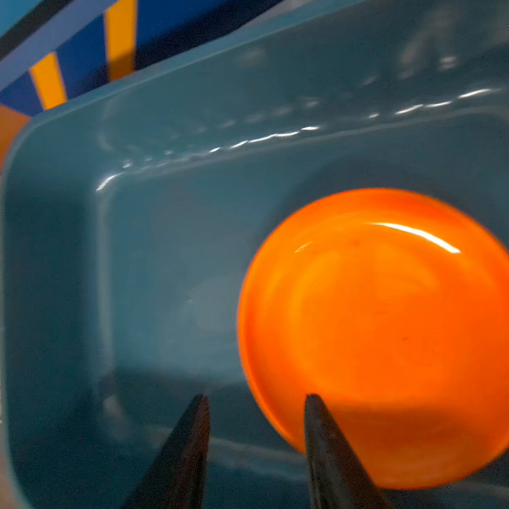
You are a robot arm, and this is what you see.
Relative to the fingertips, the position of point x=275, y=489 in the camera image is lower.
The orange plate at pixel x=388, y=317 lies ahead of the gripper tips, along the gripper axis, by 0.069 m.
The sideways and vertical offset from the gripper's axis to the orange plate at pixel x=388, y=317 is 0.079 m right and 0.022 m down.
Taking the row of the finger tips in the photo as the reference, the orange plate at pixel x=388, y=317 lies above it.
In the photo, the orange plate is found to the right of the gripper.
